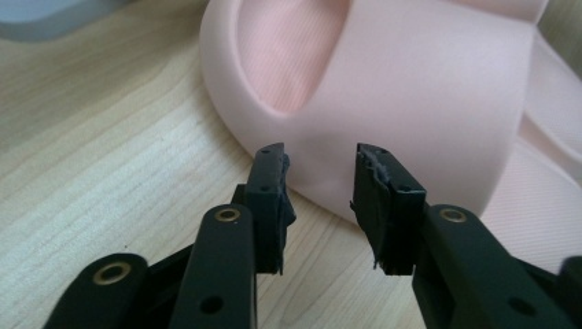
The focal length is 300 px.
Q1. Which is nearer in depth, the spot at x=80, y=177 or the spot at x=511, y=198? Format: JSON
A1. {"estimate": "spot at x=80, y=177"}

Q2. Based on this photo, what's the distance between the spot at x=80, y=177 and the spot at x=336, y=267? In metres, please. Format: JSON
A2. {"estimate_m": 0.123}

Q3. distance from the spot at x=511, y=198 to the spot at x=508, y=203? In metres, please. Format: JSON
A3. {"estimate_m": 0.006}

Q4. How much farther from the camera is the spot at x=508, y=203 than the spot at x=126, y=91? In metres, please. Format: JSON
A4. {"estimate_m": 0.053}

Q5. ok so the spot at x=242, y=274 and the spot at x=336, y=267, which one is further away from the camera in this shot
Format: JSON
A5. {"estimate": "spot at x=336, y=267"}

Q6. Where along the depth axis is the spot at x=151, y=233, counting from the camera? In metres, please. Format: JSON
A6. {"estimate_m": 0.127}

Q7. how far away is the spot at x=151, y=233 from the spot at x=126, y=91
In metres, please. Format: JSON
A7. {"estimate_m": 0.069}

